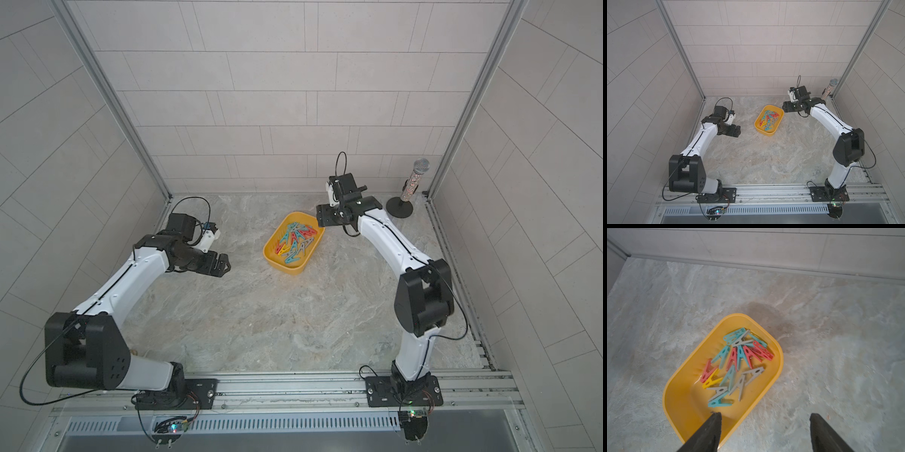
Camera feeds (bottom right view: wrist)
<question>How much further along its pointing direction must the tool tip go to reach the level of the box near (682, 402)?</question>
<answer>14.5 cm</answer>
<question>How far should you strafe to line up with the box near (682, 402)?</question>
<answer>left: 19.8 cm</answer>
